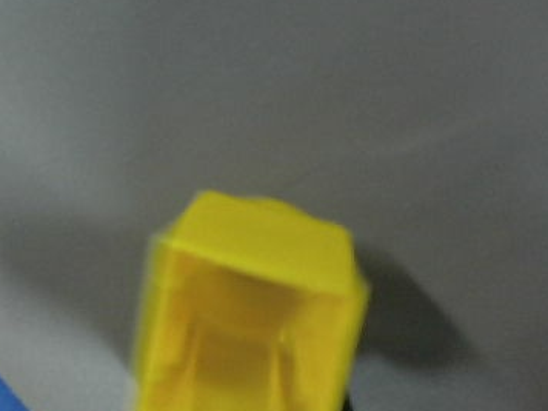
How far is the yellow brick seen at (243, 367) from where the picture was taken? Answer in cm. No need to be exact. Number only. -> 16
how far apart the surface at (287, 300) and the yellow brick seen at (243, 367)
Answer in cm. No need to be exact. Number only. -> 2
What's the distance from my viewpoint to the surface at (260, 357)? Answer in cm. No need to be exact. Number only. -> 17
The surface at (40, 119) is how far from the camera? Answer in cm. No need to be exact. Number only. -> 17
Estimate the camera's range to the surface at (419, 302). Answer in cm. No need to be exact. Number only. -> 18
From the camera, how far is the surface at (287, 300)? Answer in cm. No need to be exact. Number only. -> 17
